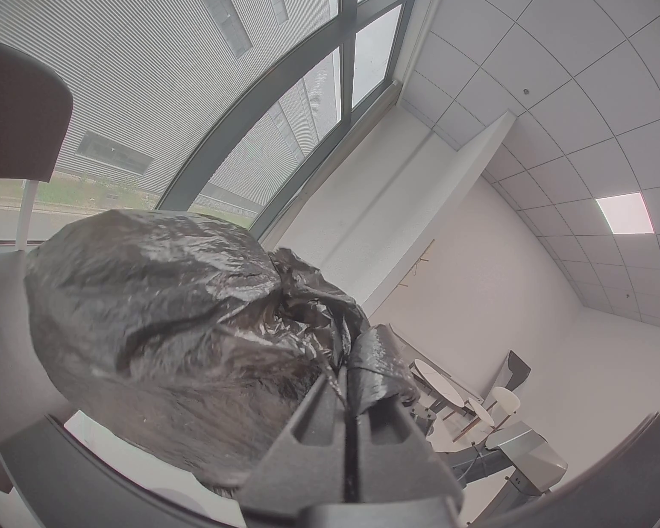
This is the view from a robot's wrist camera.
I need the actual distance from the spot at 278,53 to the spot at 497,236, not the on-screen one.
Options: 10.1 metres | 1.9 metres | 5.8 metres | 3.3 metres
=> 3.3 metres
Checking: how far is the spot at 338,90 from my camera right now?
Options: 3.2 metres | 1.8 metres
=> 1.8 metres
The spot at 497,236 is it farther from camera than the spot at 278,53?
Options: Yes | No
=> Yes
